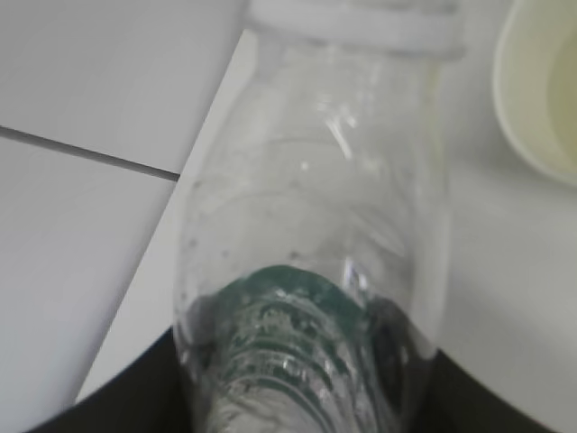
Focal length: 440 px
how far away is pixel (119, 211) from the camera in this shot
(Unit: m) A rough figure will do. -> 0.42 m
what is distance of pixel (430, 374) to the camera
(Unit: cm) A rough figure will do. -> 8 cm
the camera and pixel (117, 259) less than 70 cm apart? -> yes
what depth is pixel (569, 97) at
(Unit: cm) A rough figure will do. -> 22 cm
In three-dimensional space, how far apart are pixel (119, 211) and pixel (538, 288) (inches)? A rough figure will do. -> 14 in
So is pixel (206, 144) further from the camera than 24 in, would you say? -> no
